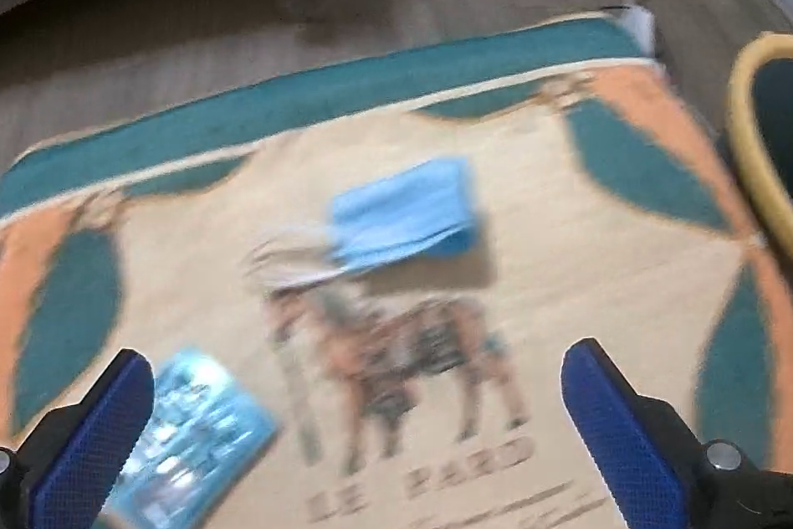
So how long's the blue face mask? Report lengths in meters. Answer in JSON.
=> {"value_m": 0.082}
depth from camera for the blue blister pack
Report lengths in meters. Answer in JSON.
=> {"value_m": 0.233}
Check whether the width of the blue face mask is under 0.03 m. Answer in JSON.
=> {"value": false}
Depth estimate for the patterned rug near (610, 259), please. Report lengths in meters. Answer in JSON.
=> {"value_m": 0.270}
Compute the depth of the blue face mask in camera coordinates. Report lengths in meters. Answer in JSON.
=> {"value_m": 0.268}
